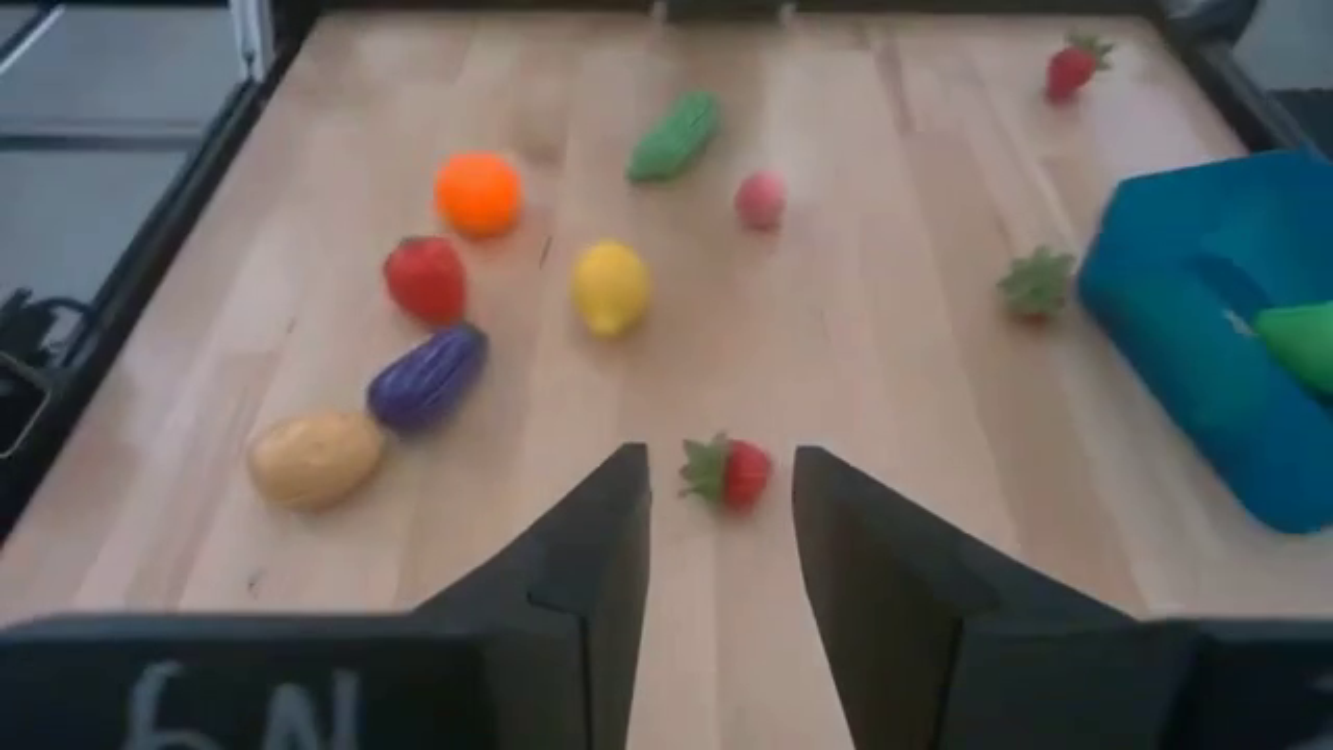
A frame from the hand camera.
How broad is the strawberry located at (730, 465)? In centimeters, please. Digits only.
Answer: 3.7
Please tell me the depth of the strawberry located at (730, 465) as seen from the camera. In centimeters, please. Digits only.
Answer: 30.7
